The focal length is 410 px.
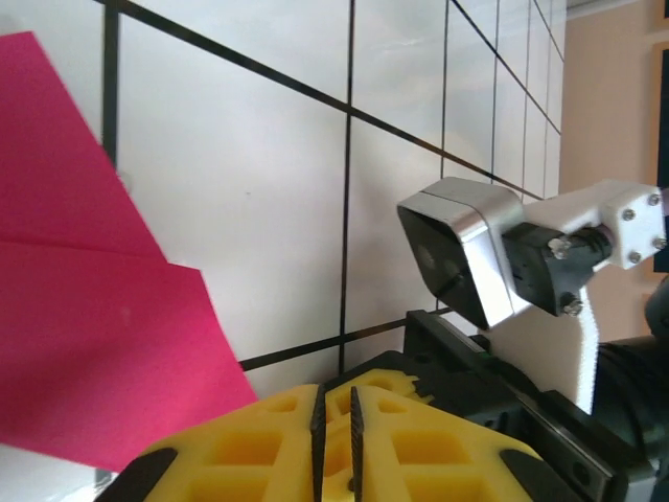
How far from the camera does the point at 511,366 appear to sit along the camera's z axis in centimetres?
15.4

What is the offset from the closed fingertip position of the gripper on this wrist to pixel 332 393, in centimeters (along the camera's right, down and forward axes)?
(-0.1, 1.8, 5.9)

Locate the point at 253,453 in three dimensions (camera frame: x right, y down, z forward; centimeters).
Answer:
(-1.4, 3.5, 7.3)

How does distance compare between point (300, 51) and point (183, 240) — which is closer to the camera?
point (183, 240)

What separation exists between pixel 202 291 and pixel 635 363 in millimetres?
172

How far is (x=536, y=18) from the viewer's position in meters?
0.440

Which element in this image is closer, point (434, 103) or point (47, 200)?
point (47, 200)

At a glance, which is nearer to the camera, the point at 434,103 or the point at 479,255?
the point at 479,255

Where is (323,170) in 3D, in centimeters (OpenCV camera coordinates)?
(-0.4, -3.3, 16.7)

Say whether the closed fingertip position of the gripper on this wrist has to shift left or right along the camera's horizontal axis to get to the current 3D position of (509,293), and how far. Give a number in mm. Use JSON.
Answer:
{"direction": "right", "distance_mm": 54}

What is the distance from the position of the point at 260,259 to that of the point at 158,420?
0.189ft

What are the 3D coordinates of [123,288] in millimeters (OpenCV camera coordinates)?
(-53, 9, 104)

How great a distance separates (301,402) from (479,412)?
0.232 ft

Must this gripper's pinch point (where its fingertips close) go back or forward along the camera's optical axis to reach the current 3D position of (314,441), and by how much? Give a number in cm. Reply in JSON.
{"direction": "back", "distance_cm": 2.3}

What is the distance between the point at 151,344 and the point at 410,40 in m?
0.198

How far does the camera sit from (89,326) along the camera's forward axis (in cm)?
9.8

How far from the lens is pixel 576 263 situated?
0.114m

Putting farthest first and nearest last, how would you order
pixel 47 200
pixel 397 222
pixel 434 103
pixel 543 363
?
pixel 434 103 > pixel 397 222 > pixel 543 363 > pixel 47 200

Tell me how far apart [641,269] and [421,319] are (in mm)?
543

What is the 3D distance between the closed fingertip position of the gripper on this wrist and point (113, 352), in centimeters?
5.8

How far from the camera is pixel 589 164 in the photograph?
1.981 feet

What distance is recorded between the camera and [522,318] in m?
0.144

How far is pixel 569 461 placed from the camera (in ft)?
0.392

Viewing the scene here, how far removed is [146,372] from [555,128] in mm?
583

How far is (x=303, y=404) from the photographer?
8.0 cm

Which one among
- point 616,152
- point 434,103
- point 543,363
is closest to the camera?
point 543,363

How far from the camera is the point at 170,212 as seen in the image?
11.5cm
